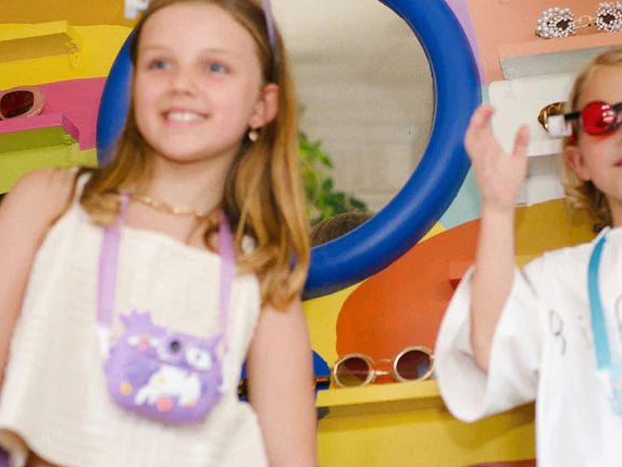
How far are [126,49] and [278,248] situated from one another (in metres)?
0.76

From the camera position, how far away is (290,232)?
5.62 feet

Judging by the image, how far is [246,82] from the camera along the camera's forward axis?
172 centimetres

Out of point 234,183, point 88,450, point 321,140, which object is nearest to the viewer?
point 88,450

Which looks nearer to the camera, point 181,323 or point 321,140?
point 181,323

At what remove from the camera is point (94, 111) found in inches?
91.9

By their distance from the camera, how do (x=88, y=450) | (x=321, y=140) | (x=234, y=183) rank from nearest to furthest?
(x=88, y=450)
(x=234, y=183)
(x=321, y=140)

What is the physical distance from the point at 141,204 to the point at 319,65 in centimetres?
67

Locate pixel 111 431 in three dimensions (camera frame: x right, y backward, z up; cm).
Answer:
(-27, -146, -27)

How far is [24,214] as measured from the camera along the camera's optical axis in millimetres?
1588

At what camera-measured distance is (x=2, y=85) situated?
2.44 meters

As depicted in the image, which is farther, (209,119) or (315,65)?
(315,65)

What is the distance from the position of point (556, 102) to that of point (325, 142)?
483 mm

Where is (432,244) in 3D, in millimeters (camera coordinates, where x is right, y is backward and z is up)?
(245, -2070, -22)

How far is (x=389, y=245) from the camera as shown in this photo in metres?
2.02

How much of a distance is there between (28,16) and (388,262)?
106 centimetres

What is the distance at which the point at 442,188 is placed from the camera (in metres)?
2.02

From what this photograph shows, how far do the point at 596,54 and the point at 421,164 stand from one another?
403mm

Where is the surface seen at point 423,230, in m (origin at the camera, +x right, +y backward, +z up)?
(0.23, -2.05, 0.01)

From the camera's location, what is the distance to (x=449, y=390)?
169 cm

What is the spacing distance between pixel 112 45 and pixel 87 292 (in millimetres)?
969

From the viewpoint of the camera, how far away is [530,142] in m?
1.97

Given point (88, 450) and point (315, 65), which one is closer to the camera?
point (88, 450)
